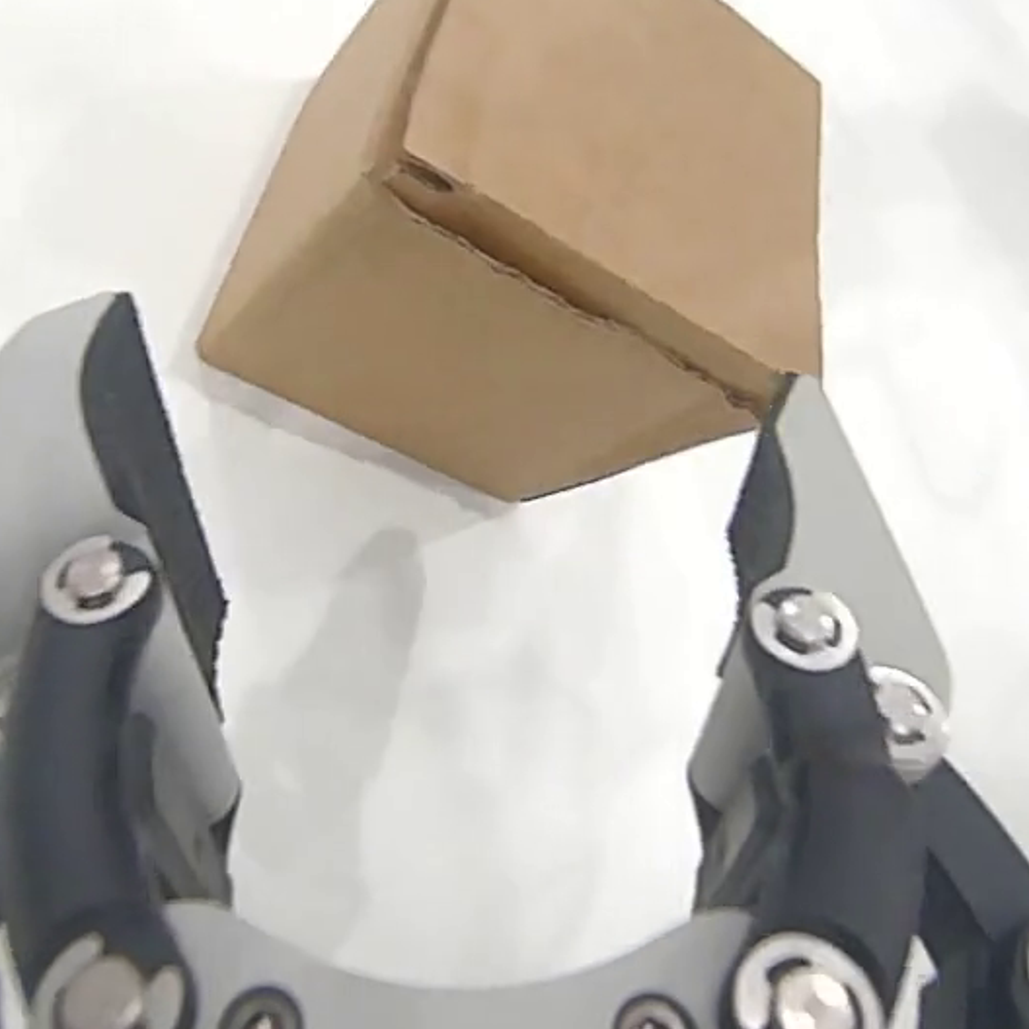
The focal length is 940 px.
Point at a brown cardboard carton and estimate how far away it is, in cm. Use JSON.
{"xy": [529, 248], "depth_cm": 13.4}
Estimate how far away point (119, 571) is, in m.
0.083
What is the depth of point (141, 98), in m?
0.201
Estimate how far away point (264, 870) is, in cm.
17.0
